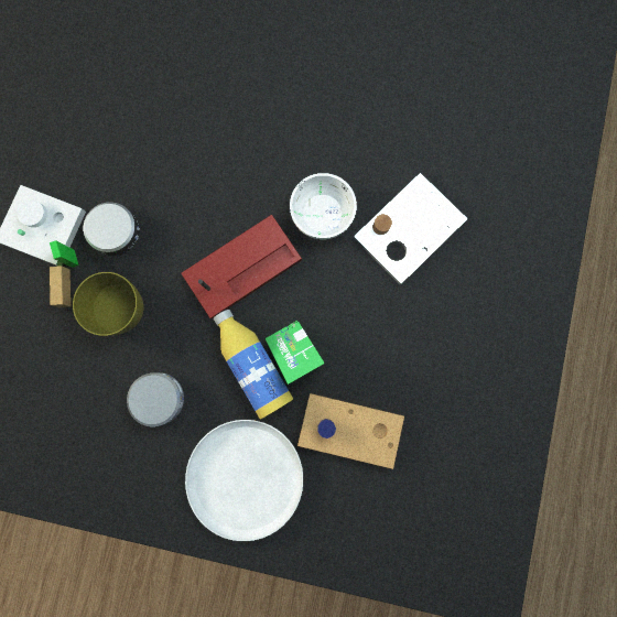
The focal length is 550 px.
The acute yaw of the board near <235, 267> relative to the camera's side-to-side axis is 34 degrees.
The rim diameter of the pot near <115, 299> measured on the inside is 3.8 in.
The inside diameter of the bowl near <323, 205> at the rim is 4.0 in.
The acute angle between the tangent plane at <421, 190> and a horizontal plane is 0 degrees.
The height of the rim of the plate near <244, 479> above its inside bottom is 0.5 in.
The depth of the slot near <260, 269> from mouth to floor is 0.4 in.
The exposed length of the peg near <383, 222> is 1.0 in.
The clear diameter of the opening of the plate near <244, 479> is 7.2 in.
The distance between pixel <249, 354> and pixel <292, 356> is 2.6 in.
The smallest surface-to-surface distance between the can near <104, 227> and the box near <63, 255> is 1.3 in.
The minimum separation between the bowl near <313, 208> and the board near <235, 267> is 1.0 in.
